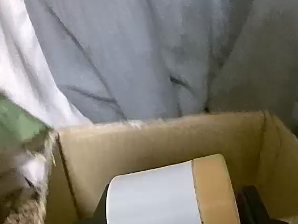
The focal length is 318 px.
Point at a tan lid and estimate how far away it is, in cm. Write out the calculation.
Position in the image: (219, 214)
Edge pixels: (200, 216), (237, 208)
Apparent size = sqrt((237 - 200)**2 + (216 - 208)**2) = 38 px
True size ~ 1.0 cm
Distance from the camera = focal length * true size / apparent size = 318 * 1.0 / 38 = 8.4 cm
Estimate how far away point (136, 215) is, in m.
0.086
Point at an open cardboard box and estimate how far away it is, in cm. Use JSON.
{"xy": [280, 160], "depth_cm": 32.4}
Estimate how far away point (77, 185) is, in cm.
33.4
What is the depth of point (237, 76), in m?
0.346
